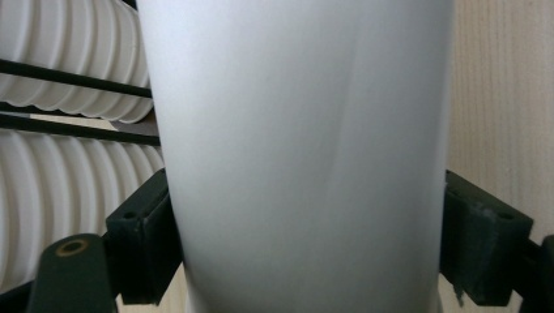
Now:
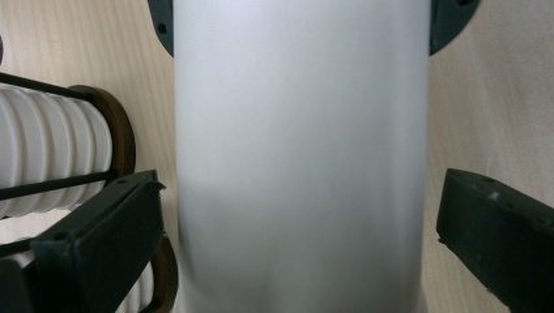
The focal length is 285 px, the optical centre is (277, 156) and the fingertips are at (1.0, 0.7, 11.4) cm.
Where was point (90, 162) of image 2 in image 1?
[147, 76]
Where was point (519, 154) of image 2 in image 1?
out of view
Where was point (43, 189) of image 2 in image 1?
[102, 87]
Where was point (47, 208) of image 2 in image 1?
[98, 112]
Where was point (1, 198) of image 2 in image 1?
[67, 82]
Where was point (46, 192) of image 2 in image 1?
[104, 91]
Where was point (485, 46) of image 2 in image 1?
out of view
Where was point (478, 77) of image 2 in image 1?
out of view
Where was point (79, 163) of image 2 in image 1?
[137, 73]
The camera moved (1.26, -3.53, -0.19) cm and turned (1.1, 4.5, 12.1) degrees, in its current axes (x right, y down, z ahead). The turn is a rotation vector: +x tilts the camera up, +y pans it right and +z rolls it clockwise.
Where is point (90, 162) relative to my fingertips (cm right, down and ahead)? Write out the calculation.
Match in image 1: (147, 76)
Lens distortion: small
With the camera's turn undone = (147, 76) rotated by (-1.1, -4.5, -12.1) degrees = (106, 111)
Shift in y = 111 − 162 = -51 px
Pixels from centre = 111 − 156 = -45 px
Depth = (focal length × move down − pixels from centre × move ahead) / shift = (285 × (-3.53) − (-45) × (-0.19)) / (-51) = (-1006.05 − 8.55) / (-51) = -1014.6 / (-51) = 19.9 cm
Right of the camera = (x − centre x) × depth / focal length = (90 − 277) × 19.9 / 285 = -13.1 cm
Down from the camera = (y − centre y) × depth / focal length = (162 − 156) × 19.9 / 285 = 0.4 cm
From the fingertips = (right, down, depth) − fingertips = (-13.1, 0.4, 19.9) − (1.0, 0.7, 11.4) = (-14.1, -0.3, 8.5) cm
Between the fingers? no
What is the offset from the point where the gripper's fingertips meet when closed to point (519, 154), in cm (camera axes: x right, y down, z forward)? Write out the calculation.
Match in image 1: out of view, so can't triangulate
Depth ≈ 13.1 cm
Right of the camera ≈ 11.3 cm
Down from the camera ≈ -0.1 cm
From the fingertips = (right, down, depth) − fingertips = (11.3, -0.1, 13.1) − (1.0, 0.7, 11.4) = (10.3, -0.8, 1.7) cm
Between the fingers? no
